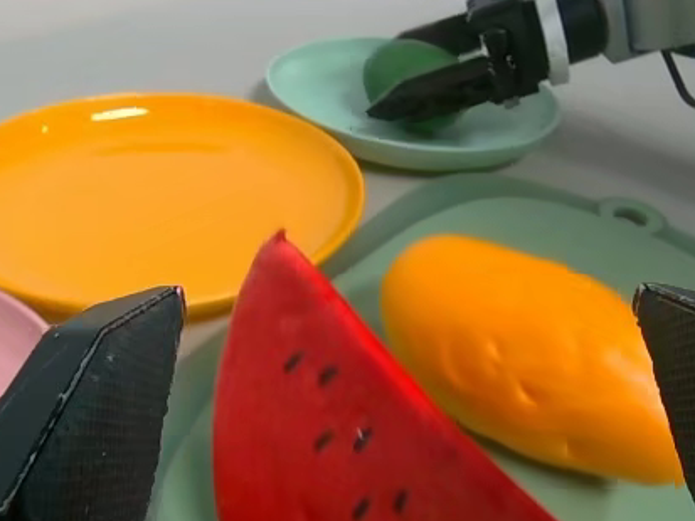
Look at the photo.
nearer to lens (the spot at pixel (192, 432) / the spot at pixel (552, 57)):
The spot at pixel (192, 432)
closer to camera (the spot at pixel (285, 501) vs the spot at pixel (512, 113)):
The spot at pixel (285, 501)
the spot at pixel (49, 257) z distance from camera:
0.277 meters
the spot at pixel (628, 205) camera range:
0.355 meters
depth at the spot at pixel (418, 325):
0.206 meters
